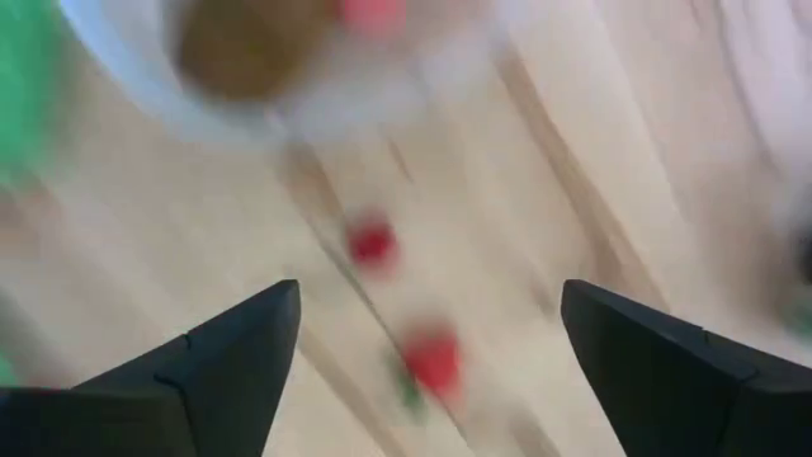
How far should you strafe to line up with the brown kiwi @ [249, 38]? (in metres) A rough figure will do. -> Left: 0.08 m
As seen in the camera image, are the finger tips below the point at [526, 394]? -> No
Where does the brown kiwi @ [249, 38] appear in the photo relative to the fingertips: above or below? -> Above
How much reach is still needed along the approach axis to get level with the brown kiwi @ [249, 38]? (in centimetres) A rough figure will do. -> 10 cm
